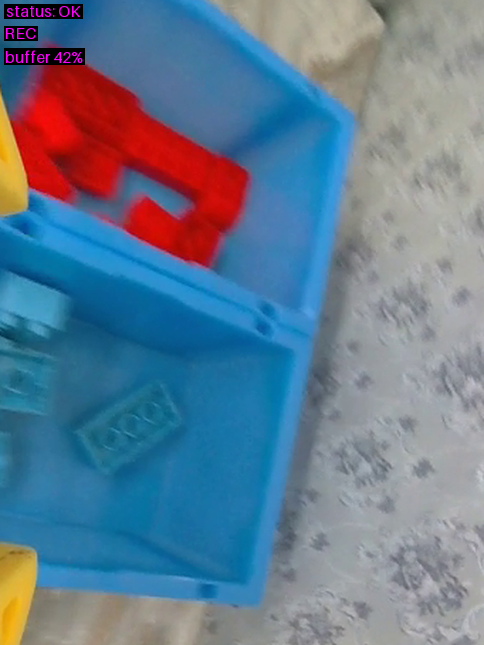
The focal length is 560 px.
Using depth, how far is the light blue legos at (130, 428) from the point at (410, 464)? They're about 18.1 centimeters apart.
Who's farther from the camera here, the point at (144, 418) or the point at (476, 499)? The point at (144, 418).
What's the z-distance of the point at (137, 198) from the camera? 38.9 centimeters or so.
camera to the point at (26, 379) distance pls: The camera is 28.5 centimeters from the point at (26, 379).
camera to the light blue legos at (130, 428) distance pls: Close to 36.5 centimeters.
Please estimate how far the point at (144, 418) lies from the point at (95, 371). I get 4.5 centimeters.
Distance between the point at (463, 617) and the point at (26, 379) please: Best guess: 25.4 centimeters.
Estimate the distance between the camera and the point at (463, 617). I'd say 26.9 centimeters.
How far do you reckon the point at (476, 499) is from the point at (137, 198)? Close to 28.5 centimeters.
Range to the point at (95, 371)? About 36.0 centimeters.
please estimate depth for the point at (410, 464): It's about 33.6 centimeters away.
